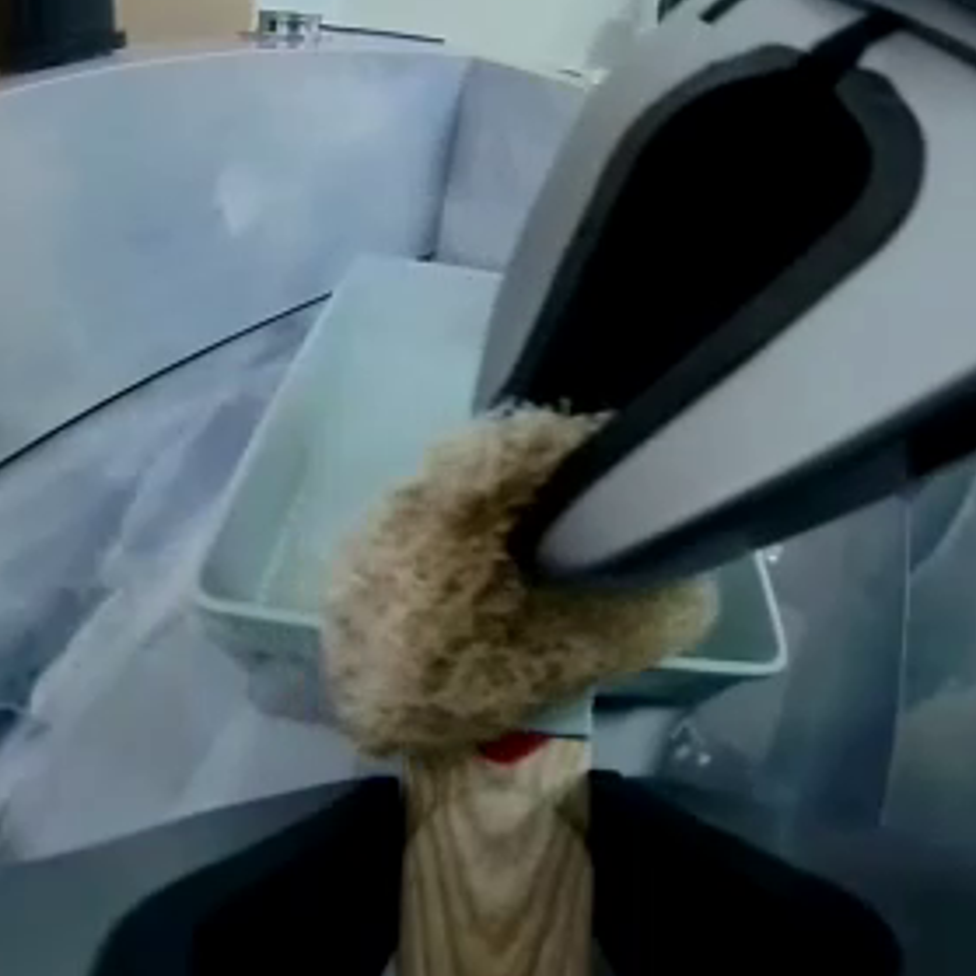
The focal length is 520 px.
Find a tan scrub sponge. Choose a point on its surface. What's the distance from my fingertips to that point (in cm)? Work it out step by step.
Where the fingertips would meet: pixel (518, 766), depth: about 11.0 cm
Tan scrub sponge: pixel (446, 645), depth: about 8.3 cm
Ahead = object depth - fingertip depth = 8.3 - 11.0 = -2.7 cm
Right of the fingertips: about -1.4 cm
Down from the fingertips: about -3.4 cm
Distance = sqrt(ahead^2 + right^2 + down^2) = sqrt((-2.7)^2 + (-1.4)^2 + (-3.4)^2) = 4.6 cm
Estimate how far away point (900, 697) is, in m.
0.17
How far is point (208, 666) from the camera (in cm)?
14.5
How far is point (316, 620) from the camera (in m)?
0.12
